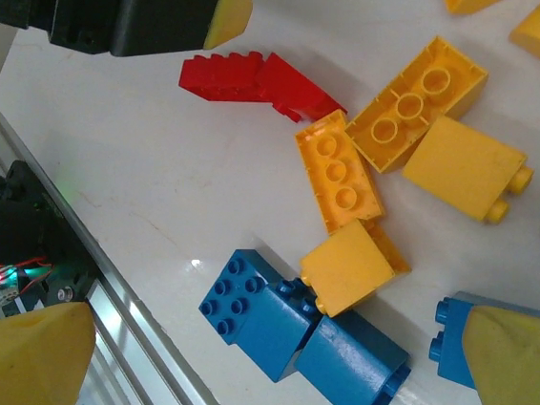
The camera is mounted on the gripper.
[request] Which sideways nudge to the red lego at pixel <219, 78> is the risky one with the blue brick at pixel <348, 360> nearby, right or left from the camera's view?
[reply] right
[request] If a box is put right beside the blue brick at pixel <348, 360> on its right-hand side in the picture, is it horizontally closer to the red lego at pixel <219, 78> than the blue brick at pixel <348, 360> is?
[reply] no
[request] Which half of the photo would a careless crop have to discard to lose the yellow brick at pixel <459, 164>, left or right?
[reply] right
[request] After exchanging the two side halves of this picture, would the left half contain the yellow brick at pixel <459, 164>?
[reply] yes
